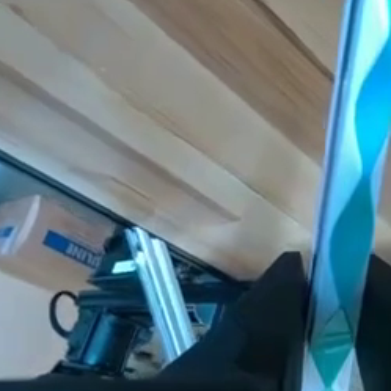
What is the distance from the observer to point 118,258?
0.601 metres

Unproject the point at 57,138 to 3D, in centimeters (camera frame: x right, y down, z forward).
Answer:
(-7.5, -3.2, 30.2)

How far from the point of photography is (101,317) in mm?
643

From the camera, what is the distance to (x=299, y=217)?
0.299 meters

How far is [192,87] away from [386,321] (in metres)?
0.161

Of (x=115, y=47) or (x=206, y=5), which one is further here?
(x=115, y=47)

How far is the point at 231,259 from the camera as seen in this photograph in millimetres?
400

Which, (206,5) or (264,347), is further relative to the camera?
(206,5)

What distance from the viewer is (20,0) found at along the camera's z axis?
0.204 m

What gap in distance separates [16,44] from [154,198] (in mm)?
134

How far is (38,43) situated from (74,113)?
5.0cm

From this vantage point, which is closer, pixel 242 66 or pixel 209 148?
pixel 242 66

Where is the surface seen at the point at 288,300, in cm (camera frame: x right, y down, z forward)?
(1.5, 1.6, 7.9)

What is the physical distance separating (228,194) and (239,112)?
83 millimetres

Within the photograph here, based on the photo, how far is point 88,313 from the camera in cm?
65.2

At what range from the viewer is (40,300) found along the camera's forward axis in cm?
374.9

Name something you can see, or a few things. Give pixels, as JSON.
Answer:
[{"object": "spoon", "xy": [357, 170]}]

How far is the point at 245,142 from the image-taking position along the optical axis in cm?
24.4
